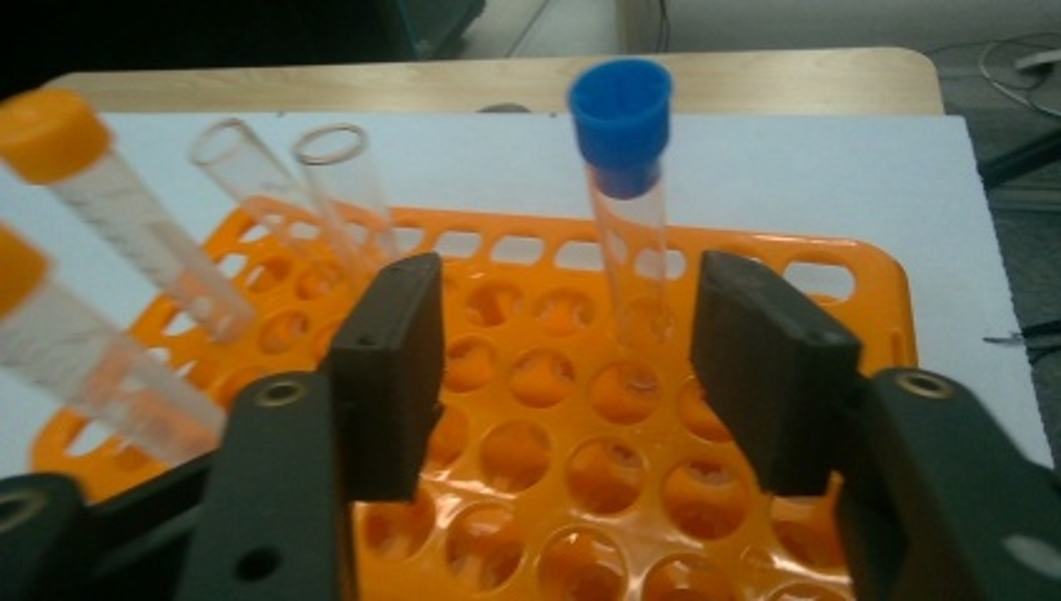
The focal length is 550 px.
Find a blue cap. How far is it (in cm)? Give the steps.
Location: (621, 93)
Edges: (620, 61), (620, 196)
Span in the image = 196 - 61 = 135 px
Actual span ≈ 2.2 cm
Distance from the camera = focal length * actual span / span in the image = 550 * 2.2 / 135 = 9.0 cm
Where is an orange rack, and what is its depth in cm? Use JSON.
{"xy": [591, 499], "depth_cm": 12.5}
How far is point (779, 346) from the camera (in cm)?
7.6
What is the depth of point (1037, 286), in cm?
94.3
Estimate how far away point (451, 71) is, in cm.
41.7
